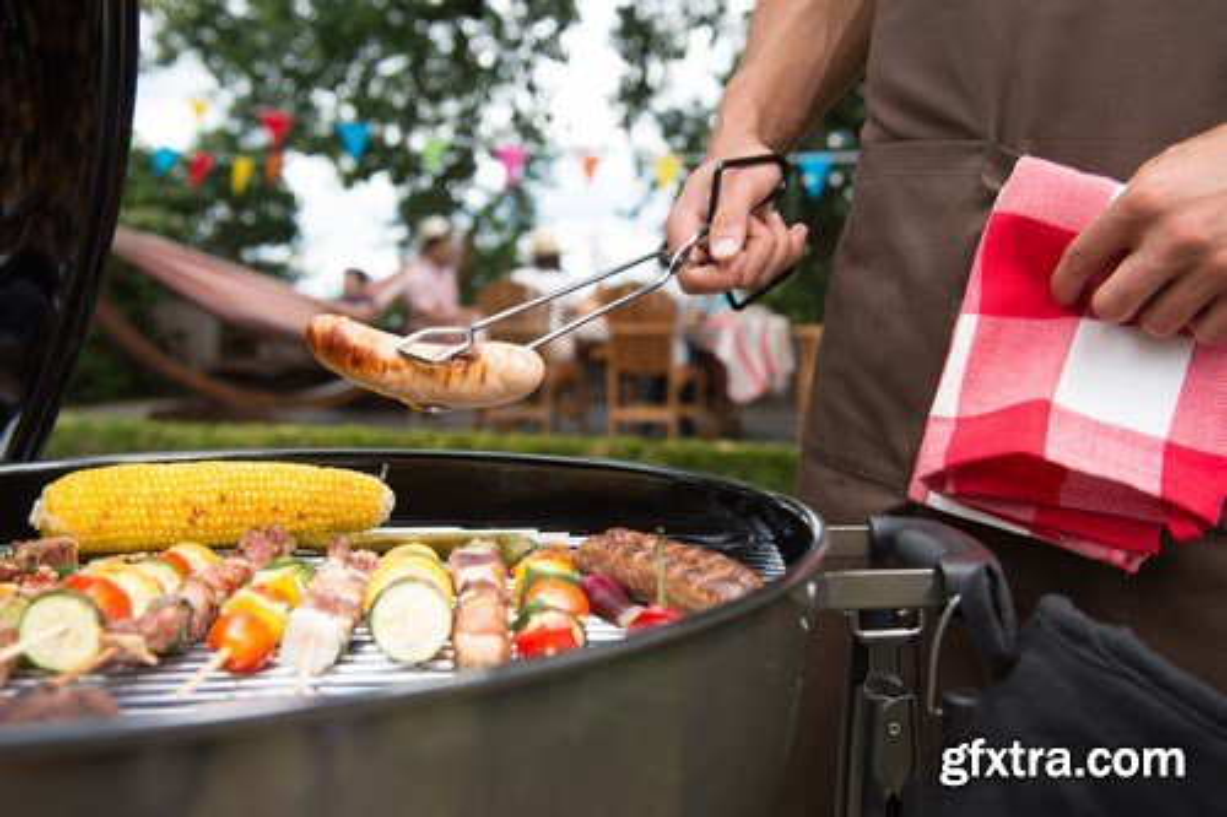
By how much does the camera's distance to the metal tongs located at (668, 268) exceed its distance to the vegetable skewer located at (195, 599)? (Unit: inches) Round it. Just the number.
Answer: 7
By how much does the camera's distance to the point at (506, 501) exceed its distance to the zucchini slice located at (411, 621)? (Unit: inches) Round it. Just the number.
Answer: 10
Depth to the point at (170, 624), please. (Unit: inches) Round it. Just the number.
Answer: 38
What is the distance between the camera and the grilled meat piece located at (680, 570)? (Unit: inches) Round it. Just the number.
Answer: 41
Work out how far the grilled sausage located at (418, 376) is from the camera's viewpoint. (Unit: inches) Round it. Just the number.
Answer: 41
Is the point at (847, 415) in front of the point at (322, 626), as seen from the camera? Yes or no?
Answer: No.
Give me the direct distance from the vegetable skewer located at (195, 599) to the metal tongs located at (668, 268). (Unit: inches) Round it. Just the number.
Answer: 15
